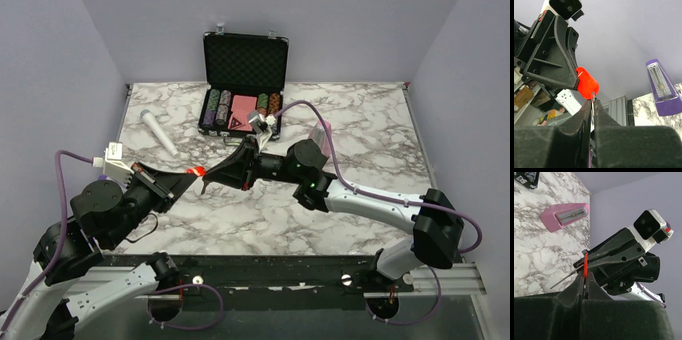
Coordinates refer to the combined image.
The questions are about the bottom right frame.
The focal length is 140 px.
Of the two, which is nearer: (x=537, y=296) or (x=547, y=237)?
(x=537, y=296)

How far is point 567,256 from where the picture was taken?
72.7 cm

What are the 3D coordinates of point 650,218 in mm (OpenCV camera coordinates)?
(90, -65, 237)

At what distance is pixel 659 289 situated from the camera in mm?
808

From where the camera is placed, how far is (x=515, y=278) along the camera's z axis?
1.480 feet

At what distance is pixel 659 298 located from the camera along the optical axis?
0.481 metres

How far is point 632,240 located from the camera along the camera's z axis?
0.771 ft

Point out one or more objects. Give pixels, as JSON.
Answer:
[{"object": "red keyring", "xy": [585, 268]}, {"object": "slim grey keys", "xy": [561, 281]}]

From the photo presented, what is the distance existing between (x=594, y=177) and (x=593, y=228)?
0.337 m

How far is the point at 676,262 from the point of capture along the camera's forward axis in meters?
0.791

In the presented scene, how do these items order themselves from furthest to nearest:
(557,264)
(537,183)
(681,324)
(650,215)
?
(681,324)
(557,264)
(537,183)
(650,215)

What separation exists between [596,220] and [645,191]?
0.388 m

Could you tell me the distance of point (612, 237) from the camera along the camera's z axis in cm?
24.8

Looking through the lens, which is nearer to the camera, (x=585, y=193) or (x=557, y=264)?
(x=557, y=264)

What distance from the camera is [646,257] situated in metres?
0.310

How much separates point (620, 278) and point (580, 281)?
24.1 cm

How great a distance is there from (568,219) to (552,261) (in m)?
0.204

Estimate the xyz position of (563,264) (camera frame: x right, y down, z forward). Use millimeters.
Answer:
(-177, 45, 691)
